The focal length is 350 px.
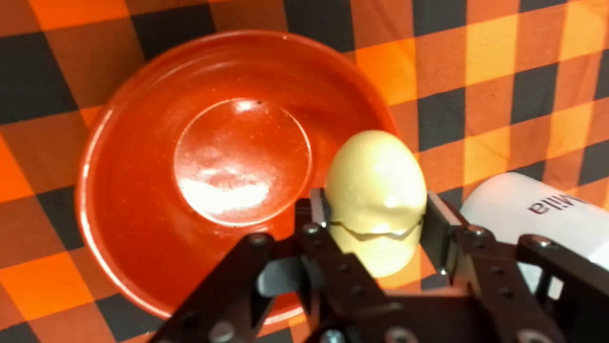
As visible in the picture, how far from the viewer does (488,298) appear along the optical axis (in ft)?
0.284

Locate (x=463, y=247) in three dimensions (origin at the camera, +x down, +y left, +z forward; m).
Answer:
(0.025, -0.053, 0.117)

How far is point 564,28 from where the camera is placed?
10.13 inches

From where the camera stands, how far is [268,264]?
0.364ft

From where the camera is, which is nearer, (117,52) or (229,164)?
(117,52)

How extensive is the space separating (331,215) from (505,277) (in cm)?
7.1

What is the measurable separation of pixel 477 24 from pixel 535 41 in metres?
0.054

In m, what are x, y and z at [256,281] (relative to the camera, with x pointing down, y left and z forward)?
(0.032, 0.014, 0.103)

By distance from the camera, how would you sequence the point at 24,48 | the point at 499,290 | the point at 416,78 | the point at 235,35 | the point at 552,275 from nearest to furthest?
the point at 499,290 < the point at 552,275 < the point at 235,35 < the point at 24,48 < the point at 416,78

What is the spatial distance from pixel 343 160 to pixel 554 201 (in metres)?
0.188

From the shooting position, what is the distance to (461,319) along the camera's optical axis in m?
0.088

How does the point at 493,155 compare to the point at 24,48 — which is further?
the point at 493,155

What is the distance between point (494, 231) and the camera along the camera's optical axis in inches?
10.21

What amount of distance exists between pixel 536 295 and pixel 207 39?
154 mm

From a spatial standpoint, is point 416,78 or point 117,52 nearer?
point 117,52

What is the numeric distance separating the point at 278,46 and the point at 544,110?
0.237 m

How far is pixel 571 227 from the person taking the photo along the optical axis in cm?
22.4

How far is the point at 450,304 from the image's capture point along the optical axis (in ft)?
0.307

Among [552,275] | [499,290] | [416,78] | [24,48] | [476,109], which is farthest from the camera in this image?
[476,109]

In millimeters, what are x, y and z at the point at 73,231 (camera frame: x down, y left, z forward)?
(36, 143, 215)

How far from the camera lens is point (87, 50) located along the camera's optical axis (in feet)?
0.597

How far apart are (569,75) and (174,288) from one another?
12.83 inches

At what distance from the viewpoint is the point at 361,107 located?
185 mm
